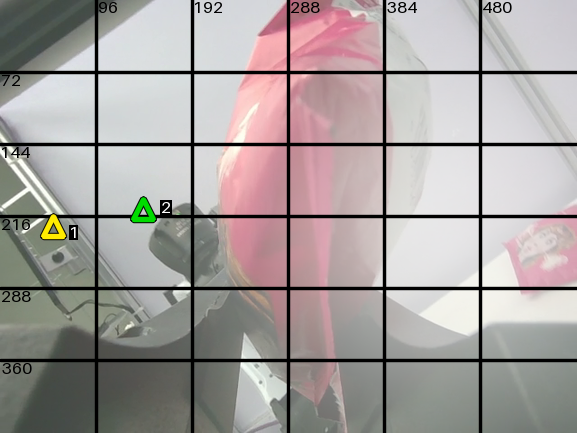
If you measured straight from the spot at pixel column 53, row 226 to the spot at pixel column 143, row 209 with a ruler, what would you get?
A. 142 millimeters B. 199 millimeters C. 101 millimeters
B
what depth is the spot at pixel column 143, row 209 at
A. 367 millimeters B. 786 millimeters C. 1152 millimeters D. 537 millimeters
B
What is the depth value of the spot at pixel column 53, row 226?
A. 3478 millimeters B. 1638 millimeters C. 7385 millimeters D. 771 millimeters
D
